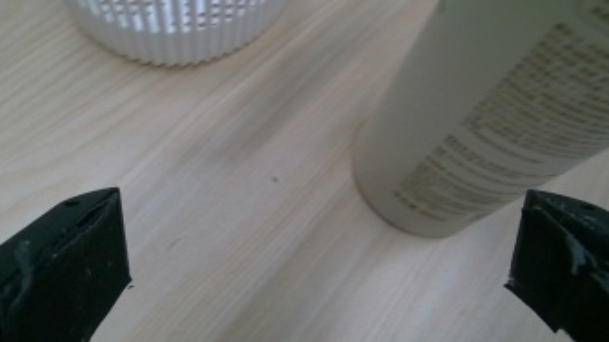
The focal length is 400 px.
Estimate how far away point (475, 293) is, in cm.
20.4
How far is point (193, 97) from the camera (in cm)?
23.0
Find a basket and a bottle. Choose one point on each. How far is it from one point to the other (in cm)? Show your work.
Basket: at (171, 6), depth ≈ 19.6 cm
Bottle: at (515, 91), depth ≈ 11.9 cm
Gap across the image ≈ 13.9 cm
Depth gap = 19.6 - 11.9 = 7.7 cm
Straight-line distance = sqrt(gap across the image^2 + depth gap^2) = sqrt(13.9^2 + 7.7^2) = 15.9 cm
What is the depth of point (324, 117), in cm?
23.7
